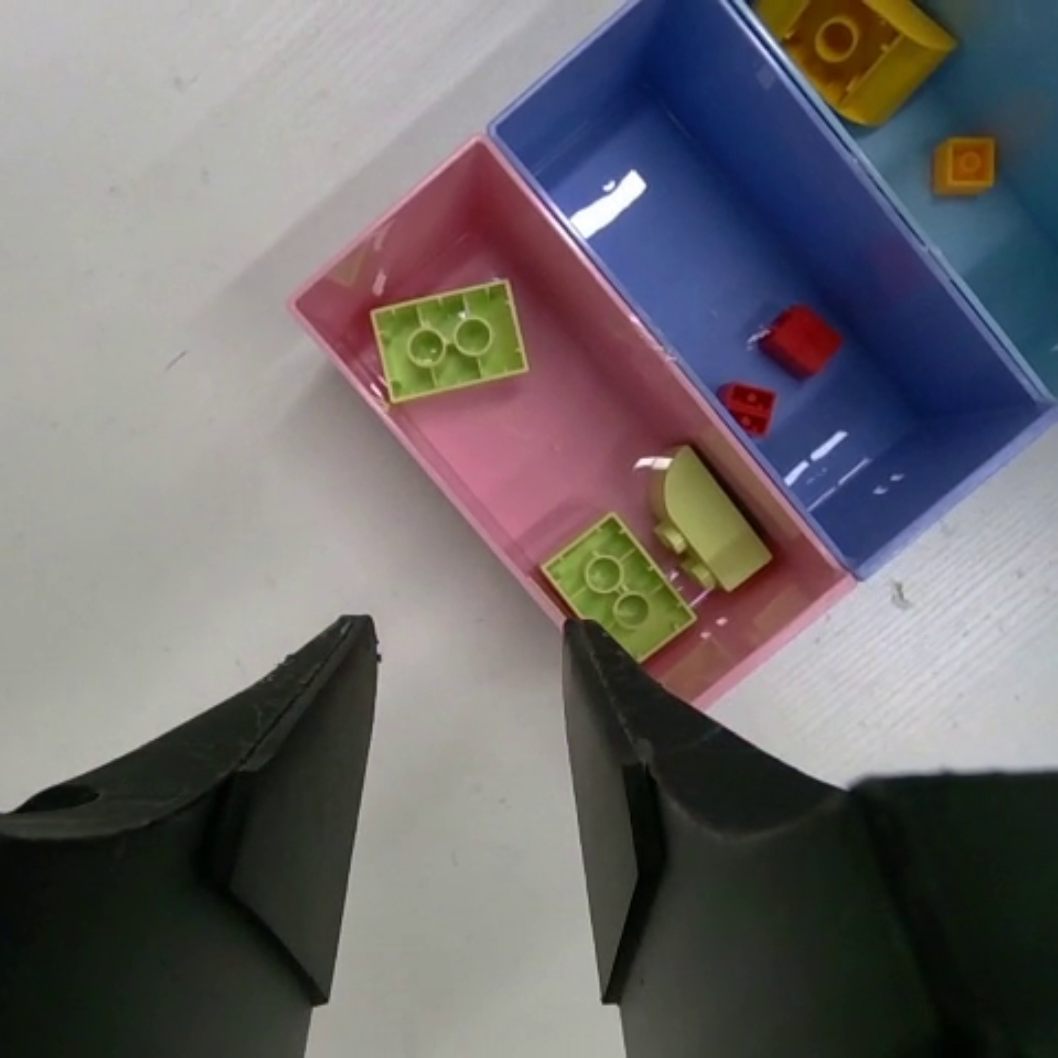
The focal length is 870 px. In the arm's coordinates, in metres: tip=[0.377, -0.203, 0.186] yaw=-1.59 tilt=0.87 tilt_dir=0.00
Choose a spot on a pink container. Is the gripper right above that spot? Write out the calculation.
Pink container: pixel (536, 452)
Going straight down, the gripper lands at: (491, 575)
Offset right in the picture ≈ 0.017 m
Offset up in the picture ≈ 0.044 m
Picture right, in the arm's axes = (cos(yaw), sin(yaw)) = (cos(-1.59), sin(-1.59)) = (-0.019, -1.000)
Picture up, in the arm's axes = (-sin(yaw), cos(yaw)) = (1.000, -0.019)
Move = offset right × picture right + offset up × picture up = 0.017 × (-0.019, -1.000) + 0.044 × (1.000, -0.019) = (0.044, -0.018) m
Goal = tip + move = (0.377, -0.203) + (0.044, -0.018) = (0.421, -0.221) m
Length of the move = √(0.044² + (-0.018)²) = 0.048 m
Lined up (within 0.02 m)? 0.048 ≥ 0.02, so no
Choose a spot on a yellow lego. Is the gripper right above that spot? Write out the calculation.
Yellow lego: pixel (966, 159)
Going straight down, the gripper lands at: (491, 575)
Offset right in the picture ≈ 0.166 m
Offset up in the picture ≈ 0.143 m
Picture right, in the arm's axes = (cos(yaw), sin(yaw)) = (cos(-1.59), sin(-1.59)) = (-0.019, -1.000)
Picture up, in the arm's axes = (-sin(yaw), cos(yaw)) = (1.000, -0.019)
Move = offset right × picture right + offset up × picture up = 0.166 × (-0.019, -1.000) + 0.143 × (1.000, -0.019) = (0.140, -0.169) m
Goal = tip + move = (0.377, -0.203) + (0.140, -0.169) = (0.517, -0.372) m
Length of the move = √(0.140² + (-0.169)²) = 0.219 m
Lined up (within 0.02 m)? 0.219 ≥ 0.02, so no
